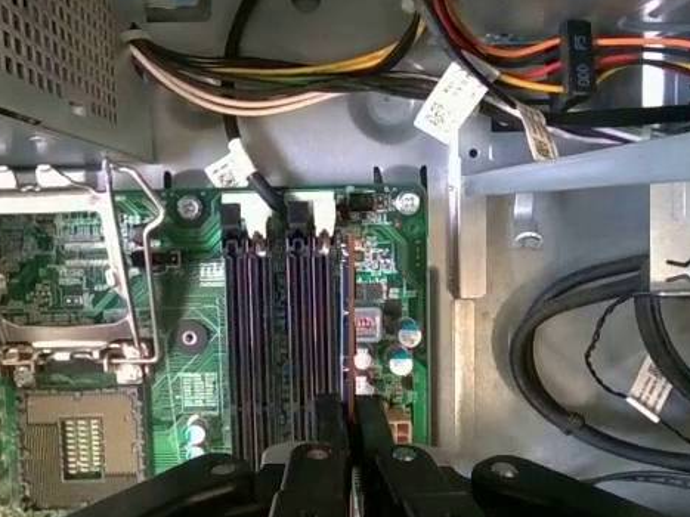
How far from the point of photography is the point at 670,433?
221 mm

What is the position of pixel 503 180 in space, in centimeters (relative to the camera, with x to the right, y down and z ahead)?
(4.2, -2.1, 15.7)

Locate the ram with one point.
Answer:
(347, 352)

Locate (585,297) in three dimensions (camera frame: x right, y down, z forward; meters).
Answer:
(0.082, 0.013, 0.205)

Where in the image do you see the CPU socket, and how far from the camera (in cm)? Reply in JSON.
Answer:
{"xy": [77, 439], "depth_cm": 19.1}

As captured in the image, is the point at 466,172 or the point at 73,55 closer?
the point at 73,55

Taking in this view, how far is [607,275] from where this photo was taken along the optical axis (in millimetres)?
207

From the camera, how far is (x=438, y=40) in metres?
0.15

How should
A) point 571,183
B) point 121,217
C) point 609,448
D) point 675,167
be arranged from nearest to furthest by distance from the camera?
point 675,167
point 571,183
point 121,217
point 609,448

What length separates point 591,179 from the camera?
11.3 centimetres

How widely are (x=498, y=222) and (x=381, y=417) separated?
9.5 centimetres

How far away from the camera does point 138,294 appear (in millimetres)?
186

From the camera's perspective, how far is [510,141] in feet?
0.66

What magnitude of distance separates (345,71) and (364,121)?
19 mm

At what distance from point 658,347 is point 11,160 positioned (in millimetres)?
202

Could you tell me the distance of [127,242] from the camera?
18.2 centimetres

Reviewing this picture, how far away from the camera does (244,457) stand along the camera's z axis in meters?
0.19

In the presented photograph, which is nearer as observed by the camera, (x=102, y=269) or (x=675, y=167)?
(x=675, y=167)

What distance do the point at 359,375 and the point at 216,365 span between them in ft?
0.16
